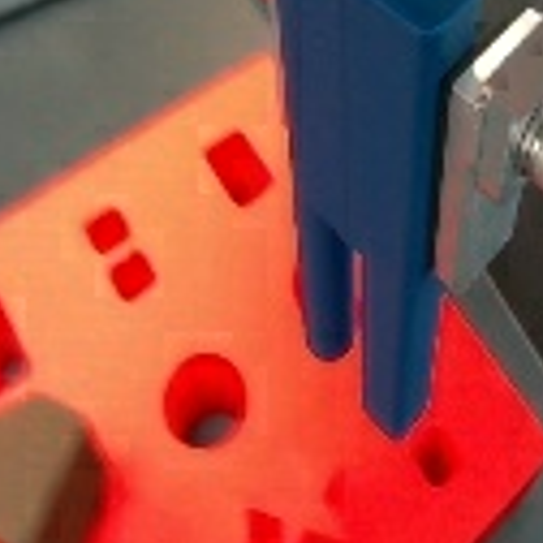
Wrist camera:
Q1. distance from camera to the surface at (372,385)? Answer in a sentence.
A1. The estimated depth of the surface at (372,385) from the camera is 17.1 cm.

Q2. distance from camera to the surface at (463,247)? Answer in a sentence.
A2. The estimated depth of the surface at (463,247) from the camera is 12.3 cm.

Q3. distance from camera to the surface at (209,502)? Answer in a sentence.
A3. The estimated depth of the surface at (209,502) from the camera is 28.5 cm.

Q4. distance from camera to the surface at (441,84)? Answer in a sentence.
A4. The estimated depth of the surface at (441,84) from the camera is 10.8 cm.

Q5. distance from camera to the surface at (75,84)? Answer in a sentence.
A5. The estimated depth of the surface at (75,84) from the camera is 45.6 cm.

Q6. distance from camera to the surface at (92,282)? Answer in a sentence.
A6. The estimated depth of the surface at (92,282) from the camera is 33.2 cm.

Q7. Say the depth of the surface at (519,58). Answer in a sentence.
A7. Along the camera's viewing axis, the surface at (519,58) is 10.3 cm out.

